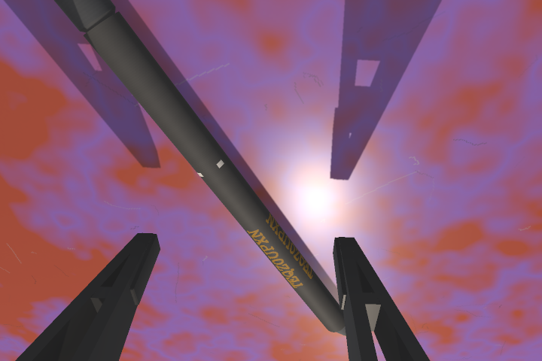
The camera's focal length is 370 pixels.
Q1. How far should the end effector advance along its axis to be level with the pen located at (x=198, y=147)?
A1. Approx. 0.3 inches.

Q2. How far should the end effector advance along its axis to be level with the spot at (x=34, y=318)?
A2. Approx. 0.9 inches.

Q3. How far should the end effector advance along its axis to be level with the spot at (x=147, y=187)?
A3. Approx. 0.7 inches.

